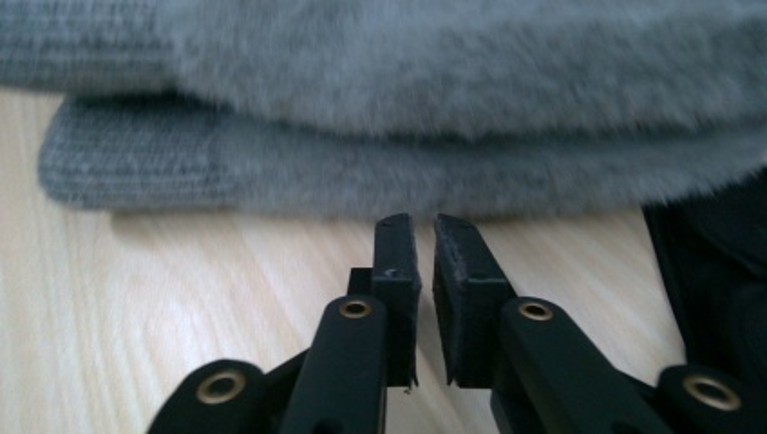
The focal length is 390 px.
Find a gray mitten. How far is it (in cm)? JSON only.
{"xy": [142, 152], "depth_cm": 11.7}
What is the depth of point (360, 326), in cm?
6.3
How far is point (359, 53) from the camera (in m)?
0.09
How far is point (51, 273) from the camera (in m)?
0.13
